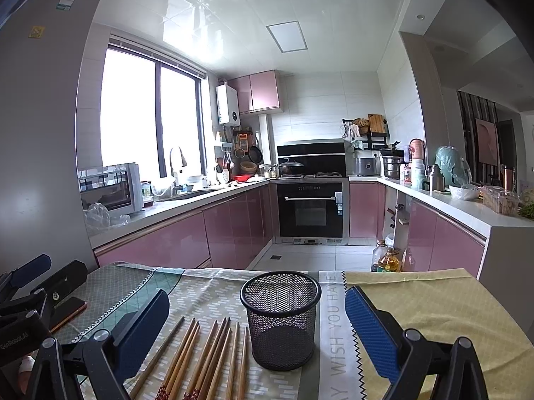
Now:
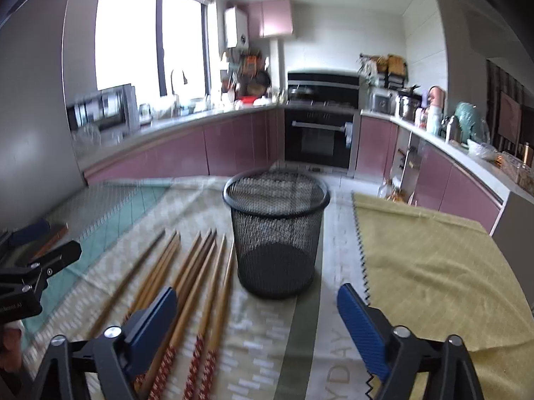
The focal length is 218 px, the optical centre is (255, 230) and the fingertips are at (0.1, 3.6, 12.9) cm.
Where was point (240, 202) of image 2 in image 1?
[252, 301]
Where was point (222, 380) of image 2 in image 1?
out of view
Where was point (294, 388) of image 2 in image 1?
out of view
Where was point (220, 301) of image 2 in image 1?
[240, 375]
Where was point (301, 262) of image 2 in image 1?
[303, 341]
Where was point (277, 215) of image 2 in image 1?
[281, 311]
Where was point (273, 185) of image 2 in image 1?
[277, 284]
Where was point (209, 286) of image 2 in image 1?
[230, 364]
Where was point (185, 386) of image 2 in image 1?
out of view
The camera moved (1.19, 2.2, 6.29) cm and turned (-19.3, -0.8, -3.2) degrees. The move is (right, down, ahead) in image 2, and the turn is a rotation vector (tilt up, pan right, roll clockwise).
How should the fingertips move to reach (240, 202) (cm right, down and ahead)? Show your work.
Same point in image 1: (252, 301)
Lens distortion: too large to triangulate
Estimated depth ≈ 19.7 cm
Right of the camera = (x - centre x) × depth / focal length = (240 - 255) × 19.7 / 218 = -1.4 cm
Down from the camera = (y - centre y) × depth / focal length = (202 - 230) × 19.7 / 218 = -2.5 cm
From the fingertips = (right, down, depth) - fingertips = (-1.4, -2.5, 19.7) - (0.1, 3.6, 12.9) = (-1.5, -6.1, 6.8) cm
Would the fingertips close on that exact spot? no
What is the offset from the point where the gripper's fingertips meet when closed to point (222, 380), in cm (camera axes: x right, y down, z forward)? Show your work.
Same point in image 1: out of view, so can't triangulate
Estimated depth ≈ 13.7 cm
Right of the camera ≈ -2.5 cm
Down from the camera ≈ 11.5 cm
From the fingertips = (right, down, depth) - fingertips = (-2.5, 11.5, 13.7) - (0.1, 3.6, 12.9) = (-2.6, 7.9, 0.8) cm
Would the fingertips close on that exact spot? no
